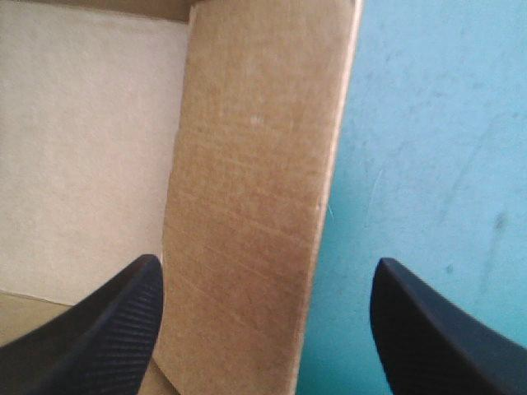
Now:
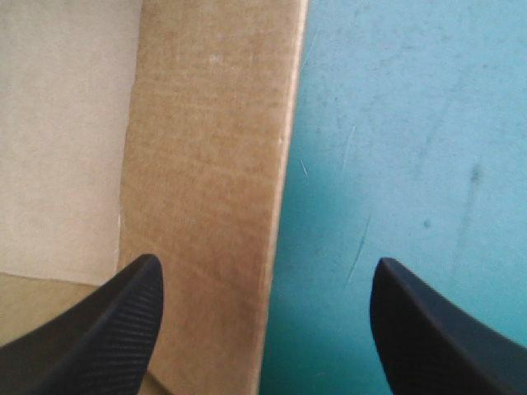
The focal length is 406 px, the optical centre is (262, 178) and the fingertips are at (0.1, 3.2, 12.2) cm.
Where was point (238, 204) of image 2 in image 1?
[275, 260]
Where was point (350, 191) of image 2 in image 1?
[375, 234]
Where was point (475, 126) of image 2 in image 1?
[502, 174]
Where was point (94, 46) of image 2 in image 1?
[134, 88]
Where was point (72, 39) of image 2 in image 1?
[112, 80]
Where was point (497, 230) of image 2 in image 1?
[519, 277]
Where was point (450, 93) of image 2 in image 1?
[479, 140]
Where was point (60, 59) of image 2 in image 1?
[99, 99]
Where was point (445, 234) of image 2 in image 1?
[466, 279]
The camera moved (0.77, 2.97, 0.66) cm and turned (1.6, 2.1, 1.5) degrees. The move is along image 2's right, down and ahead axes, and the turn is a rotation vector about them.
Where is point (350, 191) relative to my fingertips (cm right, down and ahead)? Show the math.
In image 1: (375, 234)
Lens distortion: small
With the camera's turn undone = (375, 234) rotated by (-1.6, -2.1, -1.5) degrees = (361, 242)
Parallax in y = 242 - 191 = 51 px
Pixels from centre = 242 - 178 = 64 px
Depth = (focal length * move down - pixels from centre * move ahead) / parallax = (406 * 2.97 - 64 * 0.66) / 51 = (1205.82 - 42.24) / 51 = 1163.58 / 51 = 22.8 cm
Right of the camera = (x - centre x) * depth / focal length = (350 - 262) * 22.8 / 406 = 4.9 cm
Down from the camera = (y - centre y) * depth / focal length = (191 - 178) * 22.8 / 406 = 0.7 cm
Offset = (right, down, depth) - fingertips = (4.9, 0.7, 22.8) - (0.1, 3.2, 12.2) = (4.8, -2.5, 10.6) cm
Would closing now pinch that exact spot? no
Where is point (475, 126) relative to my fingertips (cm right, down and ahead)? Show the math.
In image 1: (502, 174)
Lens distortion: small
With the camera's turn undone = (502, 174) rotated by (-1.6, -2.1, -1.5) degrees = (482, 179)
Parallax in y = 179 - 126 = 53 px
Pixels from centre = 179 - 178 = 1 px
Depth = (focal length * move down - pixels from centre * move ahead) / parallax = (406 * 2.97 - 1 * 0.66) / 53 = (1205.82 - 0.66) / 53 = 1205.16 / 53 = 22.7 cm
Right of the camera ≈ 11.7 cm
Down from the camera ≈ -2.9 cm
Offset = (right, down, depth) - fingertips = (11.7, -2.9, 22.7) - (0.1, 3.2, 12.2) = (11.6, -6.1, 10.5) cm
Would closing now pinch that exact spot? no
